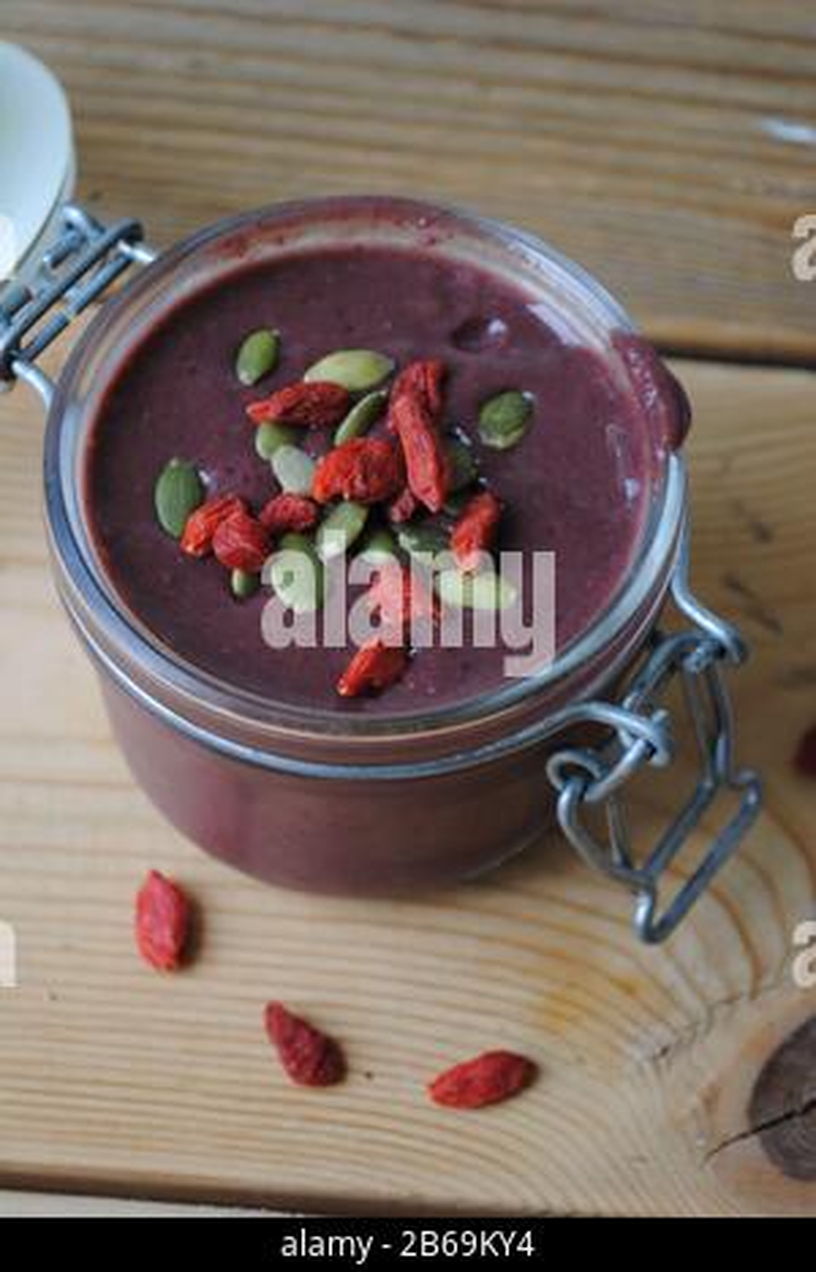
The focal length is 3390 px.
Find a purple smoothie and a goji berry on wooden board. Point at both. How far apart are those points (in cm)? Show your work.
Purple smoothie: pixel (406, 324), depth ≈ 45.0 cm
Goji berry on wooden board: pixel (482, 1080), depth ≈ 45.0 cm
Difference in the image plane ≈ 10.1 cm
Depth difference = 45.0 - 45.0 = 0.0 cm
Distance = √(difference in the image plane² + depth difference²) = √(10.1² + 0.0²) = 10.1 cm
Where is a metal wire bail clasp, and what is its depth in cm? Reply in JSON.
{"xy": [656, 751], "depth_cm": 42.1}
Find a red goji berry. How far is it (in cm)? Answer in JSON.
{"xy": [422, 452], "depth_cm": 43.1}
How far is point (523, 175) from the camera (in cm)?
53.4
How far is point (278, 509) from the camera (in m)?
0.43
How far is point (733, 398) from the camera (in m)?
0.50
